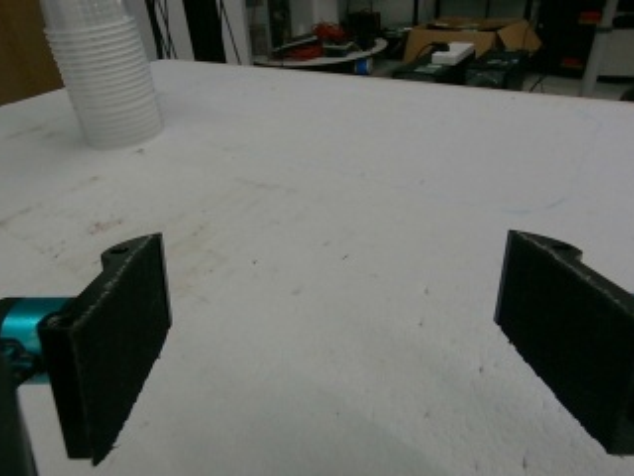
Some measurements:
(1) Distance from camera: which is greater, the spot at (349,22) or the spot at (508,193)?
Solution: the spot at (349,22)
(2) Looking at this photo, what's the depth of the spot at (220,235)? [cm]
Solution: about 23.4 cm
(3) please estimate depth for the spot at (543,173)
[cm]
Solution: about 26.8 cm
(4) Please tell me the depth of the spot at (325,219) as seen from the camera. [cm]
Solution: about 24.2 cm
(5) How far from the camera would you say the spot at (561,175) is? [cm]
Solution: about 26.5 cm
